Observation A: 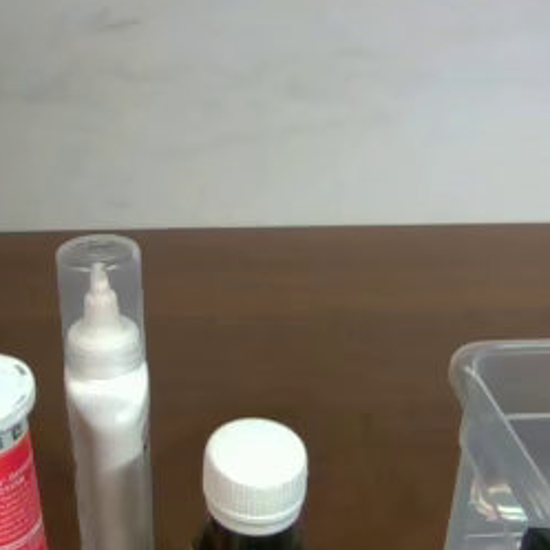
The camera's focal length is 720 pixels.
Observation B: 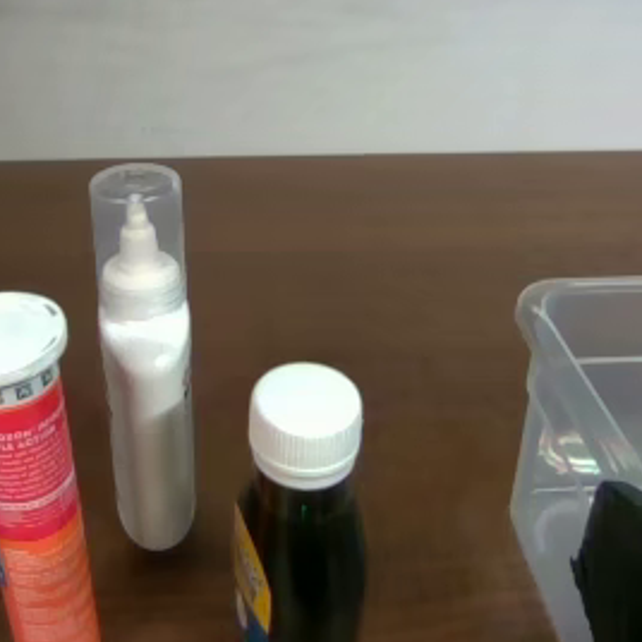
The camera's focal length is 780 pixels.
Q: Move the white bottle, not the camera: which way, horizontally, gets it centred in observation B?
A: right
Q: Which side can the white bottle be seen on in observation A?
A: left
